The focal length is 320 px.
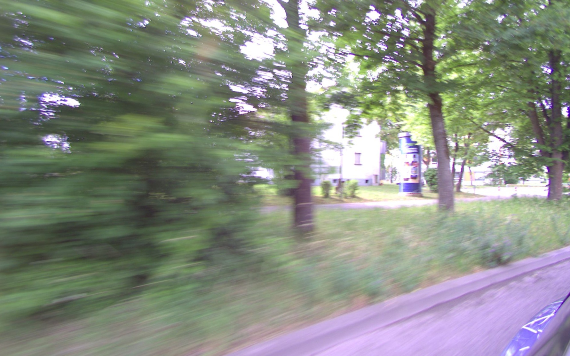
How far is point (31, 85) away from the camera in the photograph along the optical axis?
1998 millimetres

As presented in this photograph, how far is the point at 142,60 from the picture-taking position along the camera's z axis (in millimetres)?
2314

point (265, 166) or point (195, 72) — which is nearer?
point (195, 72)

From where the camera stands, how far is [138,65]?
2590 mm

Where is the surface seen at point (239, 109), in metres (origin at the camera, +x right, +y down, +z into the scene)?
(-0.66, -0.96, 4.57)

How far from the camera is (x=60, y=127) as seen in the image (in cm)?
229

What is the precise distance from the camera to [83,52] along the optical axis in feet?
6.86

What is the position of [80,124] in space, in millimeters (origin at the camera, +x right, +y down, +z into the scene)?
(-1746, -438, 2668)

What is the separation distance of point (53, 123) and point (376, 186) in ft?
89.2

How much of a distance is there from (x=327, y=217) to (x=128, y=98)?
6593mm

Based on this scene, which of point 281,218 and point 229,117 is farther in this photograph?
point 281,218

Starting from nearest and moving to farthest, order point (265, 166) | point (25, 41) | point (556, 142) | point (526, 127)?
1. point (25, 41)
2. point (265, 166)
3. point (556, 142)
4. point (526, 127)

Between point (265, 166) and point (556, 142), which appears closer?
point (265, 166)

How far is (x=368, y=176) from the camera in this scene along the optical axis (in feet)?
102

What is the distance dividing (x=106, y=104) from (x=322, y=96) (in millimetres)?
2590

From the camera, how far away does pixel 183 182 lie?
121 inches

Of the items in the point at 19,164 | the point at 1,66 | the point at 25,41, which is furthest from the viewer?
the point at 19,164

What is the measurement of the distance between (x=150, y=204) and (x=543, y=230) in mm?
9149

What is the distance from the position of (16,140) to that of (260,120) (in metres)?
2.97

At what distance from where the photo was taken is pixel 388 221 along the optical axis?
7644 millimetres

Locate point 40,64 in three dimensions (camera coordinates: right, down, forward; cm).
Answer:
(-161, -72, 204)

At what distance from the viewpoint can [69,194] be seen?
2.57 m

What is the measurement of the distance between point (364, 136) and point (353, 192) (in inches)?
539
